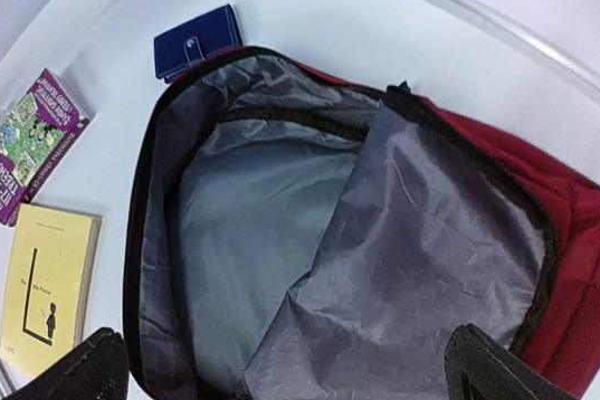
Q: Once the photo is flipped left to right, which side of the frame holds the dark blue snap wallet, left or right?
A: right
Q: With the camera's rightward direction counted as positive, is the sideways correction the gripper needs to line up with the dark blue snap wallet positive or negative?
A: negative
